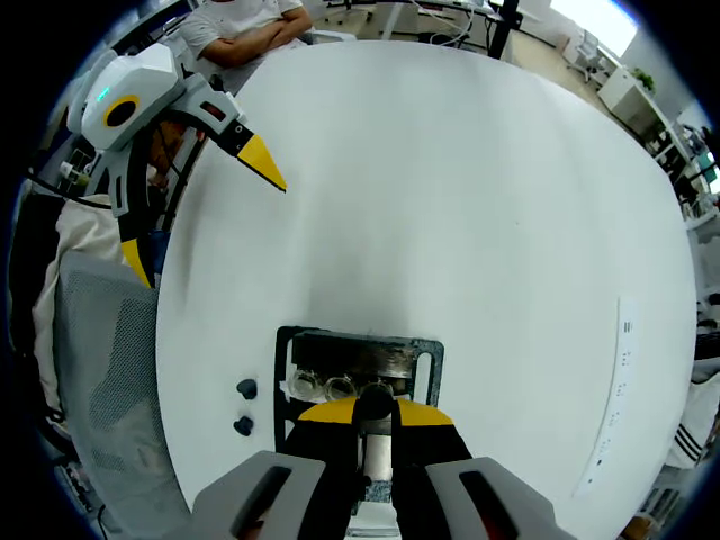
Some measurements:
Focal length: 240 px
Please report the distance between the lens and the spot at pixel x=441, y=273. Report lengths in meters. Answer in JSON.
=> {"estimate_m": 0.195}
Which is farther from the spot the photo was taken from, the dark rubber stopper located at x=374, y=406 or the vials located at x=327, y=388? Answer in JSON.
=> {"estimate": "vials"}
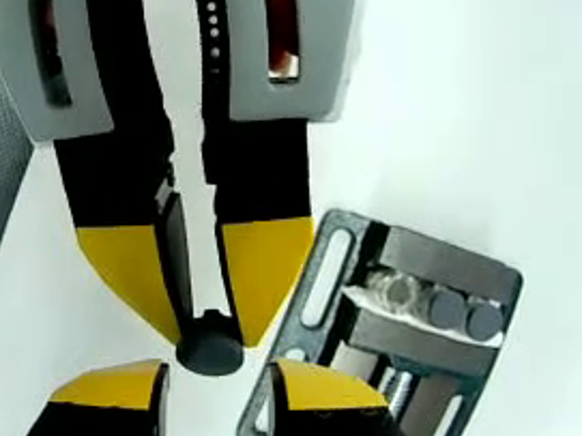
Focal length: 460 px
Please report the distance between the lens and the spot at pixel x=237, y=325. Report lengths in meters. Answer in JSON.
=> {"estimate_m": 0.118}
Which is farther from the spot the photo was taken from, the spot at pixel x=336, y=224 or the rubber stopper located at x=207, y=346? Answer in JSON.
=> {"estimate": "spot at pixel x=336, y=224"}
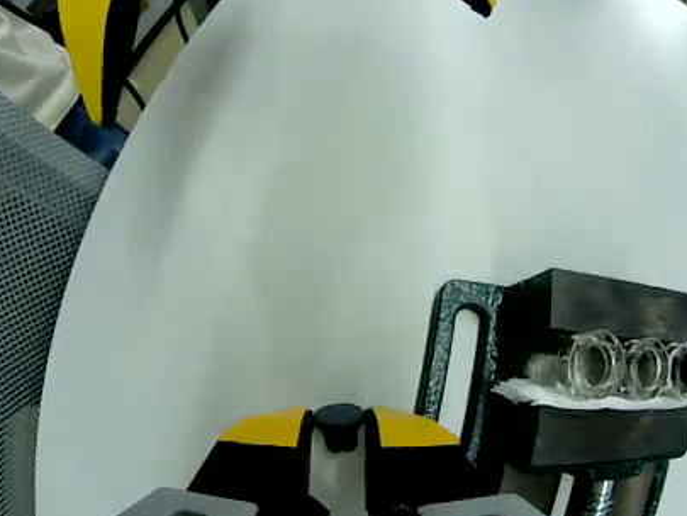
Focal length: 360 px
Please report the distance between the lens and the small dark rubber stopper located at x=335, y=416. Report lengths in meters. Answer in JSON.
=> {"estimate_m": 0.120}
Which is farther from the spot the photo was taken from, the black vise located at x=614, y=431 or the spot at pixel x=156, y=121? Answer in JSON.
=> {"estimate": "spot at pixel x=156, y=121"}
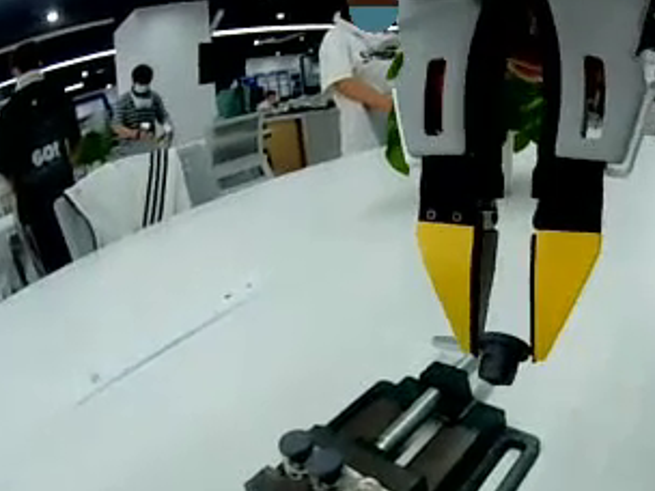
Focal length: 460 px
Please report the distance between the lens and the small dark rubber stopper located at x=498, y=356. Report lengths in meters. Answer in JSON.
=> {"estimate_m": 0.136}
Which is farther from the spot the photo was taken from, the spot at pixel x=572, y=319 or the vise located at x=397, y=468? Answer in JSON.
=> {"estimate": "spot at pixel x=572, y=319"}
